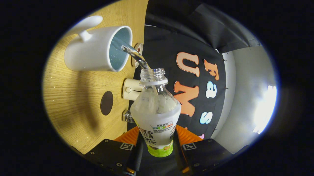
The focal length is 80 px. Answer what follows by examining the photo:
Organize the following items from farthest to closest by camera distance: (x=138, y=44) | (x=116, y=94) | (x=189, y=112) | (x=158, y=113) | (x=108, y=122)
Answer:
1. (x=189, y=112)
2. (x=138, y=44)
3. (x=116, y=94)
4. (x=108, y=122)
5. (x=158, y=113)

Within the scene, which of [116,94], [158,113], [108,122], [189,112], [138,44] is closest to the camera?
[158,113]

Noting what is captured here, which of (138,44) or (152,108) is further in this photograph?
(138,44)

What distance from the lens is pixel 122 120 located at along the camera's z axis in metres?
0.428

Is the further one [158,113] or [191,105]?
[191,105]

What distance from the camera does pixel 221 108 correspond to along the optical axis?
953mm

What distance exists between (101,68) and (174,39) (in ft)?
3.070

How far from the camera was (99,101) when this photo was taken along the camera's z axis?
187mm

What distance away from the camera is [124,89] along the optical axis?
380 mm

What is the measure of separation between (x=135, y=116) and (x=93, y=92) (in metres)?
0.157

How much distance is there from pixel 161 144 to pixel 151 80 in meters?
0.115

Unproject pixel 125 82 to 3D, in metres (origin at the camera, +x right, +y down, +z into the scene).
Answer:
(-0.171, -0.050, 0.380)

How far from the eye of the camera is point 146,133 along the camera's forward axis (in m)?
0.090

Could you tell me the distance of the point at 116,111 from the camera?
349 mm

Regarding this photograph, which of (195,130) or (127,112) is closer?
(127,112)

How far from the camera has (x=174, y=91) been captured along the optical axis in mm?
699

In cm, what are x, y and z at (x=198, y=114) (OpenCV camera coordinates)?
(43.1, 29.6, 78.8)

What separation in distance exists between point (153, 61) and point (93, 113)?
2.153 feet

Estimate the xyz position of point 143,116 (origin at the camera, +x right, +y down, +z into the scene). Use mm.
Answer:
(-16, 29, 77)

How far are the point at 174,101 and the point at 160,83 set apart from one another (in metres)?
0.030

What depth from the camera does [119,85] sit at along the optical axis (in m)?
0.339

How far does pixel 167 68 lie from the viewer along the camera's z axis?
2.282 ft
